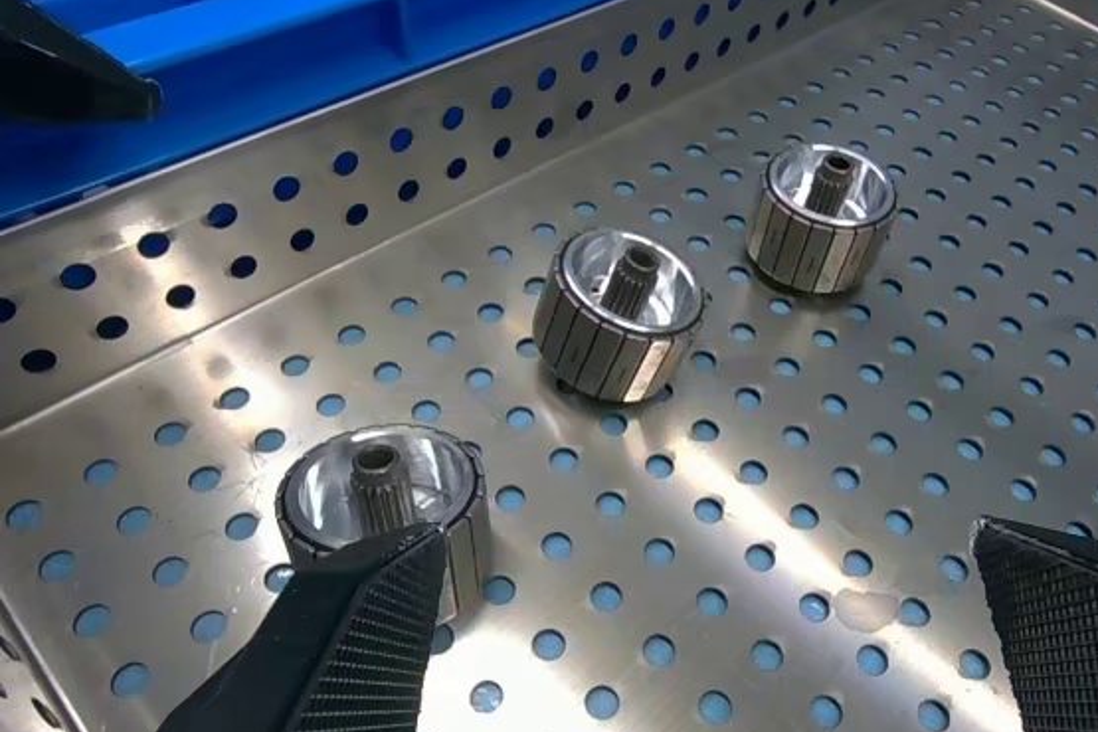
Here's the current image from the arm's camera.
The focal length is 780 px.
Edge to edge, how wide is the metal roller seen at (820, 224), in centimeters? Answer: 4 cm.
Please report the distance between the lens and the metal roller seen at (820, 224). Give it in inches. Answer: 8 in.
